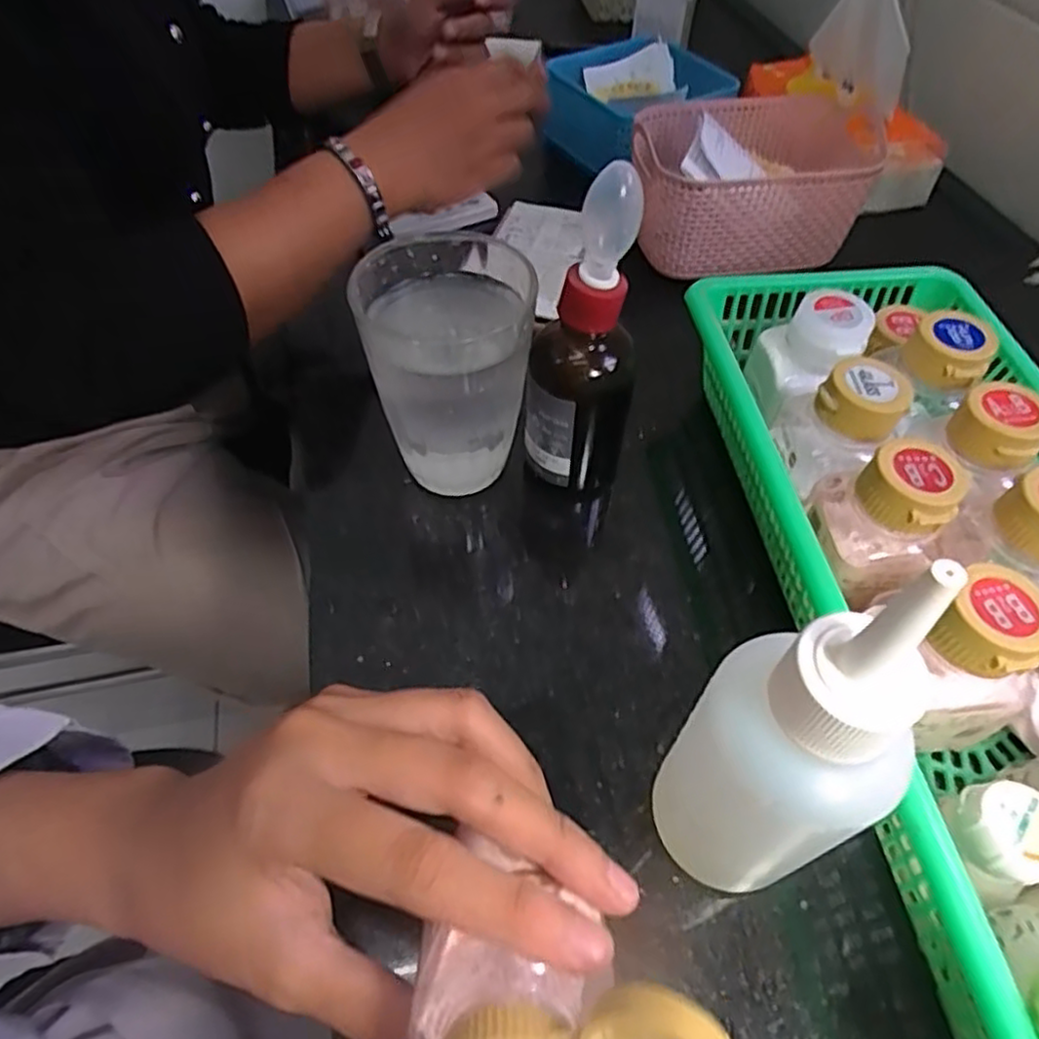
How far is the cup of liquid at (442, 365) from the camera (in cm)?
28.4
